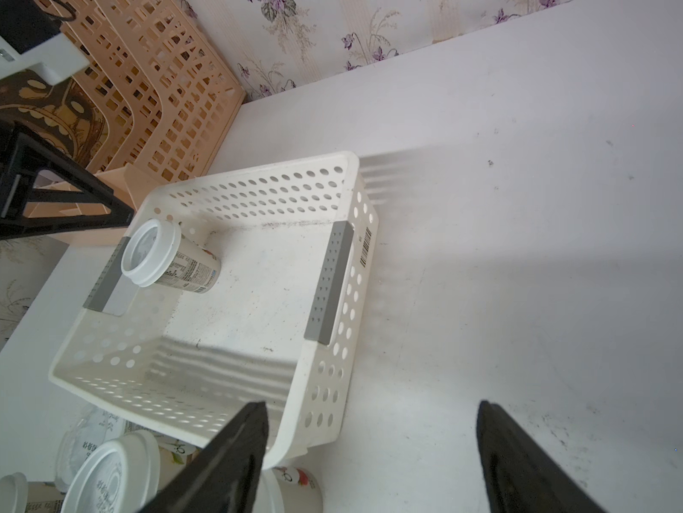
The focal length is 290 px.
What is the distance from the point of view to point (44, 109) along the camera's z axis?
19.25 inches

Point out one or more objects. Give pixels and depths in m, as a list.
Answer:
- white basket [264,186]: 0.322 m
- peach slatted file organizer [166,88]: 0.464 m

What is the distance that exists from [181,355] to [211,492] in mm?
324

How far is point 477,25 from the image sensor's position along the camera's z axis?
398 millimetres

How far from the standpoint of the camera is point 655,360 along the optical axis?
0.518 feet

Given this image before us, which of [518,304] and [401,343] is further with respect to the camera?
[401,343]

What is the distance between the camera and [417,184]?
0.298 metres

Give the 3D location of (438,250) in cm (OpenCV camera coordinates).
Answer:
(8.9, -0.5, 25.4)

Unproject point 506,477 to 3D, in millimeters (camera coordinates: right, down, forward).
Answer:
(44, 55, 74)

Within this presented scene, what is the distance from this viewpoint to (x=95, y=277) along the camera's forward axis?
0.538 metres

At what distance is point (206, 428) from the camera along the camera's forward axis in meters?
0.200

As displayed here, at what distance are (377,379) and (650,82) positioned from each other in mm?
337

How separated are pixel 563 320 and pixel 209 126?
0.574 meters

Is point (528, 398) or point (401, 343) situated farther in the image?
point (401, 343)

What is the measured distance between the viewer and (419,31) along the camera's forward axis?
429 millimetres

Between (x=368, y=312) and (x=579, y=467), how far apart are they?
16.8 centimetres

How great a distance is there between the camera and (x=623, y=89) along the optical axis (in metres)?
0.237

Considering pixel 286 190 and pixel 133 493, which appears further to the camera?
pixel 286 190
